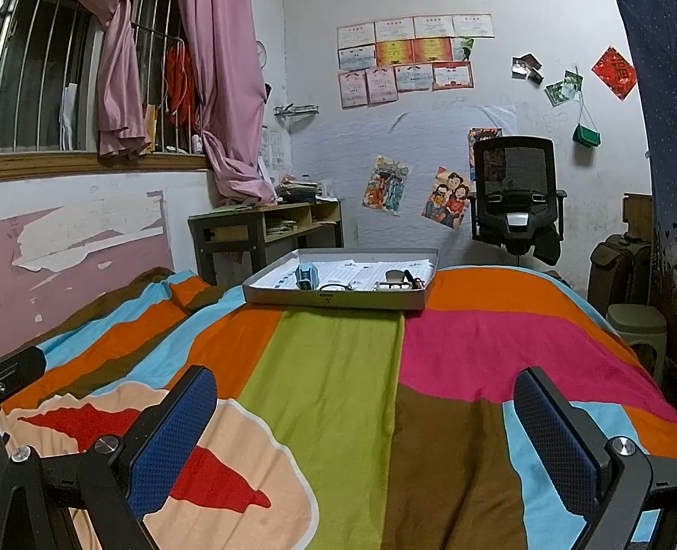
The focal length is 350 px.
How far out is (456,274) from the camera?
68.1 centimetres

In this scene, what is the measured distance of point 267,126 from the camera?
2.259 metres

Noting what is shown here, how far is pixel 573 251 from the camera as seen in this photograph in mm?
2080

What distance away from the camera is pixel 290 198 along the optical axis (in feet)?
6.419

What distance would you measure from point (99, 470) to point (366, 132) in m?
2.555

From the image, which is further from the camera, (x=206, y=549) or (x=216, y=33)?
(x=216, y=33)

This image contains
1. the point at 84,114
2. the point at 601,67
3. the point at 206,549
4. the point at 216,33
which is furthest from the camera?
the point at 601,67

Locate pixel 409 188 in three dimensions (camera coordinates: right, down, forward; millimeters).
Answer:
(491, -600, 2370)

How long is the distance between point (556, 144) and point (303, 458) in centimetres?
245.9

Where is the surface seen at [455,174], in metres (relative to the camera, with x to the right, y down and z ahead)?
(0.788, -0.687, 2.246)

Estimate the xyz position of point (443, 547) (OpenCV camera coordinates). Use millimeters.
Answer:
(83, 229, 221)

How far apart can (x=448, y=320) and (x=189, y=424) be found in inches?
19.46

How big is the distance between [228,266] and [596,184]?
2407mm

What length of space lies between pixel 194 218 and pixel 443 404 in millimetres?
1433

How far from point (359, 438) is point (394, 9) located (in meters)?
2.765

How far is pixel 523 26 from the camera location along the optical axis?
1802mm

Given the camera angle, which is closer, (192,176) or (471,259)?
(192,176)

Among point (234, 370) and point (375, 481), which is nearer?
point (375, 481)

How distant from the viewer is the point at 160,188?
4.438ft

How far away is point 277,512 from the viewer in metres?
0.277

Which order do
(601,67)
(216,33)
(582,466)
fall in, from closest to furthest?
(582,466) → (216,33) → (601,67)

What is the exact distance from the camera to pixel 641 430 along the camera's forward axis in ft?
0.890

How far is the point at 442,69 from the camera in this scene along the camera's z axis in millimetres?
2088
